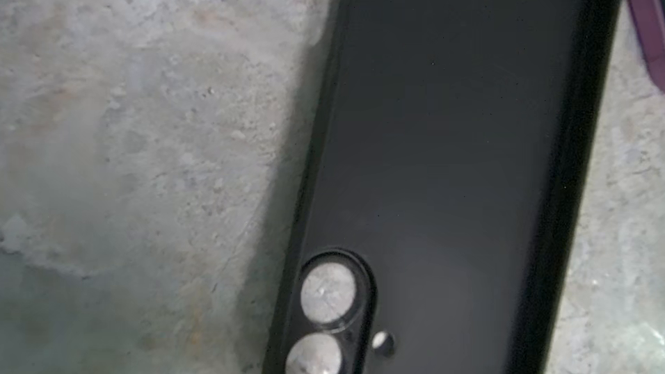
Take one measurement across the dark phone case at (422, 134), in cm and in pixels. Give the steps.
True span ≈ 7.7 cm
Edge pixels: (318, 113), (585, 167)
Span in the image = sqrt((585 - 318)^2 + (167 - 113)^2) = 272 px
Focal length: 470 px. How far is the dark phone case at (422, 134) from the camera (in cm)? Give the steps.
Distance = focal length * true span / span in the image = 470 * 7.7 / 272 = 13.3 cm
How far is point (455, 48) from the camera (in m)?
0.127
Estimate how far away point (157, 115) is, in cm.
11.5
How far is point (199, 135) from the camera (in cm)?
11.7
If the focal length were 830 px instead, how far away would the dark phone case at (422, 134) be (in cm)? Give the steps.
Distance = focal length * true span / span in the image = 830 * 7.7 / 272 = 23.5 cm
